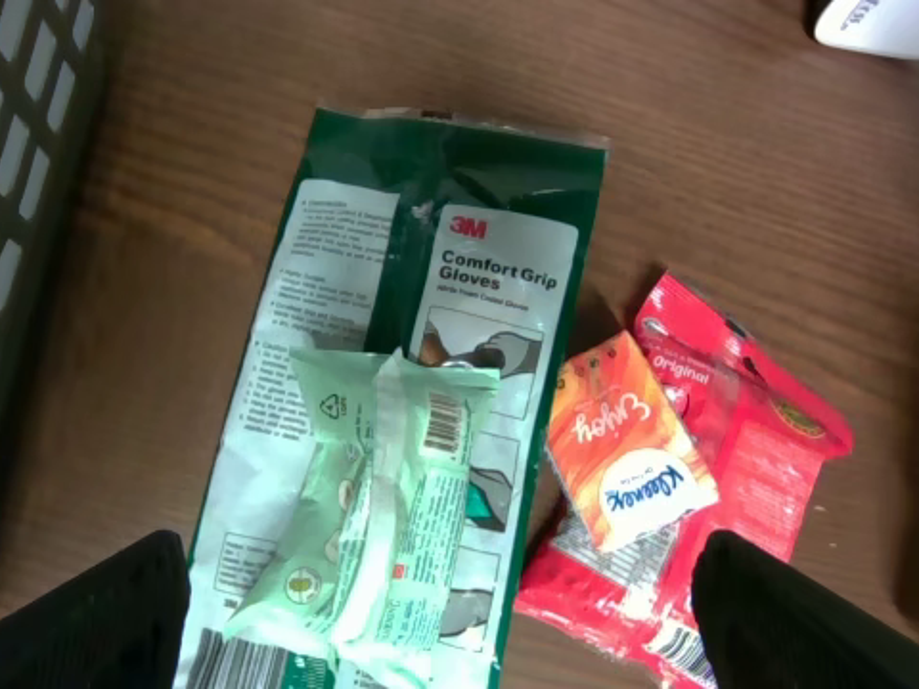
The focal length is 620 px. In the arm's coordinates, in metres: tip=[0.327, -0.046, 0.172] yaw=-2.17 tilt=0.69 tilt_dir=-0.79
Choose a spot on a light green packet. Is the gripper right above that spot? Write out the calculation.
Light green packet: at (347, 600)
Going straight down, the gripper lands at: (374, 519)
Error right in the picture: about -0.009 m
Error up in the picture: about -0.028 m
Picture right, in the arm's axes = (cos(yaw), sin(yaw)) = (cos(-2.17), sin(-2.17)) = (-0.564, -0.826)
Picture up, in the arm's axes = (-sin(yaw), cos(yaw)) = (0.826, -0.564)
Move = error right * picture right + error up * picture up = -0.009 * (-0.564, -0.826) + (-0.028) * (0.826, -0.564) = (-0.018, 0.023) m
Goal = tip + move = (0.327, -0.046) + (-0.018, 0.023) = (0.309, -0.023) m
Length of the move = sqrt((-0.018)^2 + 0.023^2) = 0.029 m
Lined up (within 0.02 m)? 0.029 >= 0.02, so no
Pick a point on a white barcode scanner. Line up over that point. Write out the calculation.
White barcode scanner: at (914, 29)
Going straight down, the gripper lands at: (374, 519)
Error right in the picture: about 0.284 m
Error up in the picture: about 0.253 m
Picture right, in the arm's axes = (cos(yaw), sin(yaw)) = (cos(-2.17), sin(-2.17)) = (-0.564, -0.826)
Picture up, in the arm's axes = (-sin(yaw), cos(yaw)) = (0.826, -0.564)
Move = error right * picture right + error up * picture up = 0.284 * (-0.564, -0.826) + 0.253 * (0.826, -0.564) = (0.049, -0.377) m
Goal = tip + move = (0.327, -0.046) + (0.049, -0.377) = (0.376, -0.423) m
Length of the move = sqrt(0.049^2 + (-0.377)^2) = 0.380 m
Lined up already (within 0.02 m)? 0.380 >= 0.02, so no
